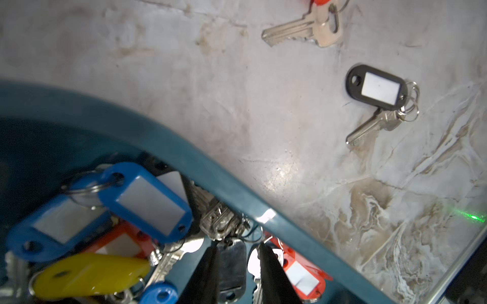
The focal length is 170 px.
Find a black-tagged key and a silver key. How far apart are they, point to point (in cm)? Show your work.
Black-tagged key: at (376, 88), depth ~ 11.7 cm
Silver key: at (386, 120), depth ~ 12.7 cm
Gap across the image ~ 2.5 cm
Depth gap = 12.7 - 11.7 = 1.0 cm
Straight-line distance = sqrt(gap across the image**2 + depth gap**2) = sqrt(2.5**2 + 1.0**2) = 2.7 cm
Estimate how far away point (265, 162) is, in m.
0.111
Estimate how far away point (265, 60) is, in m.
0.100
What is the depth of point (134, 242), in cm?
8.9
